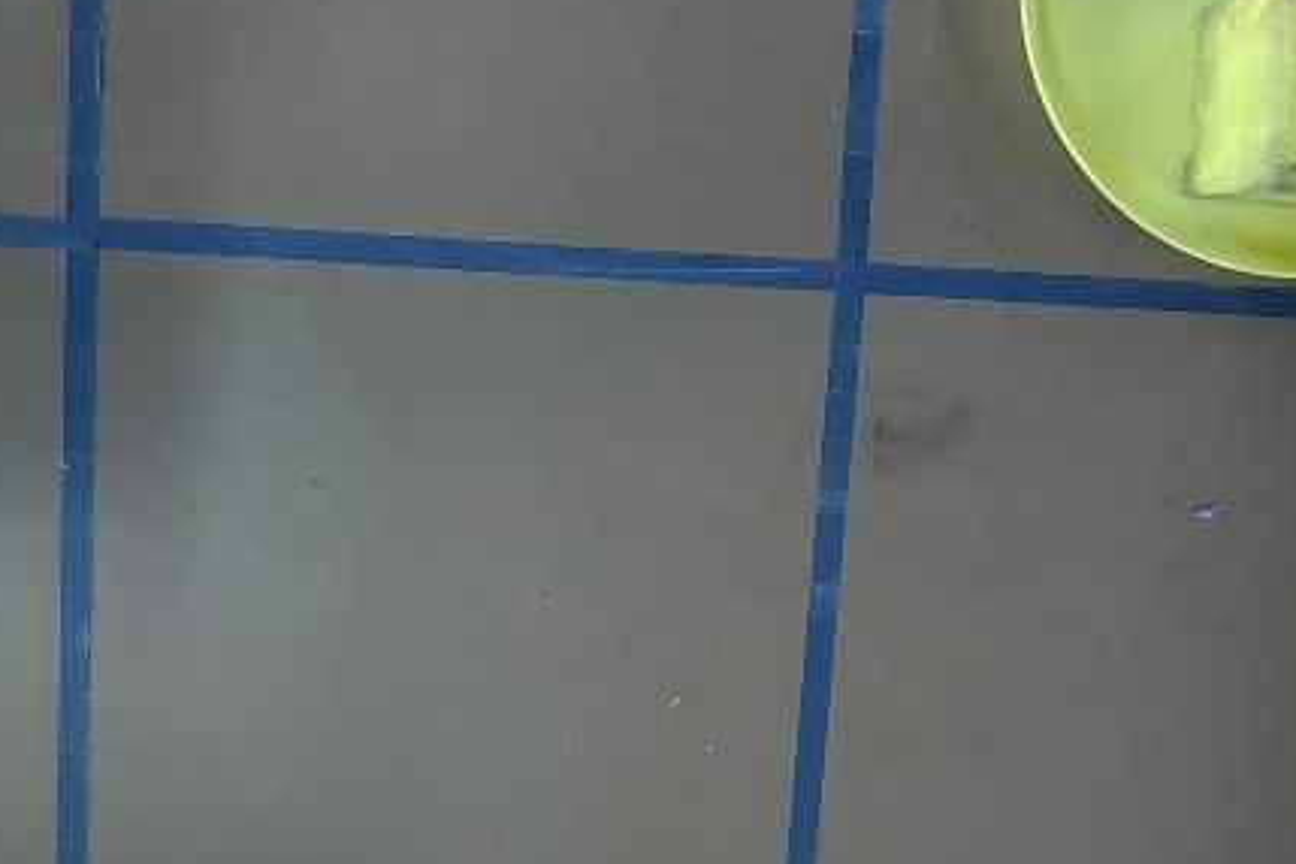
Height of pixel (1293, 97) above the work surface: 54 mm.
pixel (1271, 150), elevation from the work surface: 52 mm.
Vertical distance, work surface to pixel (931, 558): 0 mm.
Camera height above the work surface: 452 mm.
